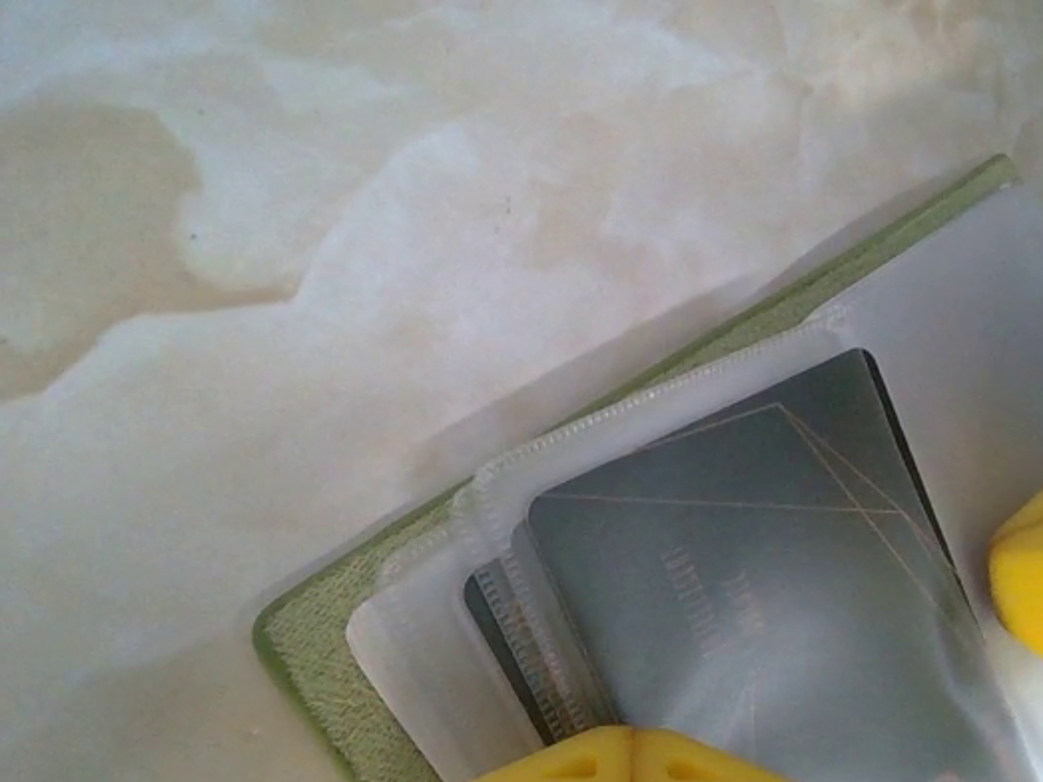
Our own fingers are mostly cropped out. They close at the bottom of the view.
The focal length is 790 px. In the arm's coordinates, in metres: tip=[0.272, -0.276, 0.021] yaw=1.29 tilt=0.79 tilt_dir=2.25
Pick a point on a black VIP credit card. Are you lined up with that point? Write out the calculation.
Black VIP credit card: at (760, 597)
Going straight down, the gripper lands at: (597, 759)
Error right in the picture ≈ 0.017 m
Error up in the picture ≈ 0.021 m
Picture right, in the arm's axes = (cos(yaw), sin(yaw)) = (cos(1.29), sin(1.29)) = (0.277, 0.961)
Picture up, in the arm's axes = (-sin(yaw), cos(yaw)) = (-0.961, 0.277)
Move = error right × picture right + error up × picture up = 0.017 × (0.277, 0.961) + 0.021 × (-0.961, 0.277) = (-0.015, 0.022) m
New position = tip + move = (0.272, -0.276) + (-0.015, 0.022) = (0.257, -0.254) m
Length of the move = √((-0.015)² + 0.022²) = 0.027 m
Lined up (within 0.02 m)? 0.027 ≥ 0.02, so no
